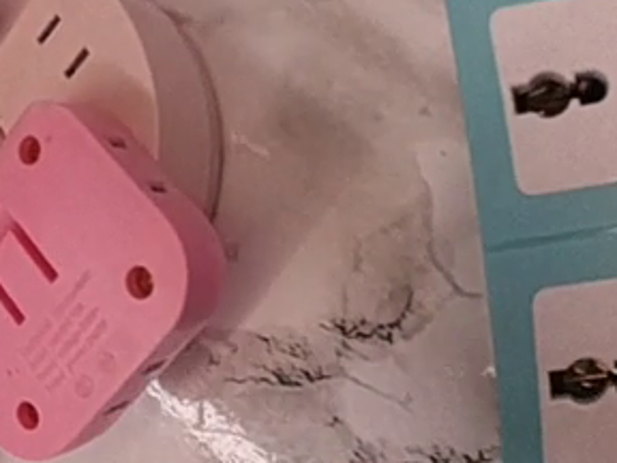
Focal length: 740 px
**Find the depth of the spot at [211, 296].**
Depth: 13.4 cm.

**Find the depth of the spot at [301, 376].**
Depth: 16.7 cm.

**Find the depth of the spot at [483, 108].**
Depth: 12.6 cm.

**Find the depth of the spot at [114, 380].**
Depth: 13.2 cm.

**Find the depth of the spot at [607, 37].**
Depth: 11.8 cm.

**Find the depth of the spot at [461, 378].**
Depth: 15.5 cm.

